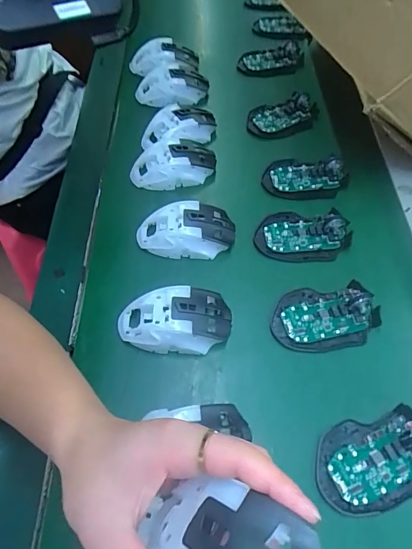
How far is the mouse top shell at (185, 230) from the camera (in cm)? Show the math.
Endpoints: (136, 230), (235, 233)
True size ≈ 12.1 cm
Size in the image = √((235 - 136)² + (233 - 230)²) = 99 px
Focal length ≈ 390 px
Distance from the camera = focal length · true size / size in the image = 390 · 12.1 / 99 = 47.7 cm
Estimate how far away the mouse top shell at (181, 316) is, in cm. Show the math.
Endpoints: (117, 319), (232, 322)
True size ≈ 12.0 cm
Size in the image = √((232 - 117)² + (322 - 319)²) = 115 px
Distance from the camera = focal length · true size / size in the image = 390 · 12.0 / 115 = 40.7 cm
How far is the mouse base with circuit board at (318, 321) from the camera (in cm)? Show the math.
Endpoints: (270, 328), (380, 309)
True size ≈ 12.2 cm
Size in the image = √((380 - 270)² + (328 - 309)²) = 112 px
Distance from the camera = focal length · true size / size in the image = 390 · 12.2 / 112 = 42.5 cm
